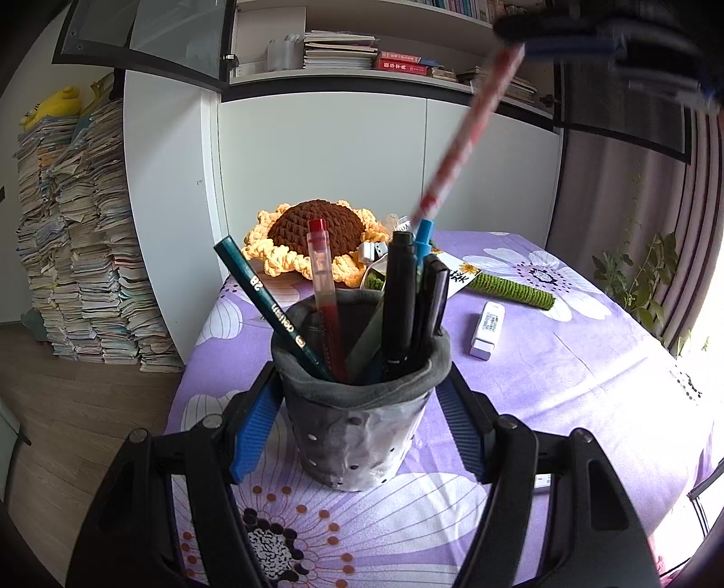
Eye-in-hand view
Operator: Give the pixel coordinates of a purple flowered tablecloth.
Robot: (565,375)
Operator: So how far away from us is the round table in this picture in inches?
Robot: not in the image
Operator: What is the depth value of the surface at (341,81) in inches?
Robot: 20.7 in
Operator: Please report the distance between the lens and the crocheted sunflower. (Unit: inches)
Robot: 13.3 in
Operator: Please report the distance between the lens and the surface at (514,300). (Unit: inches)
Robot: 12.5 in
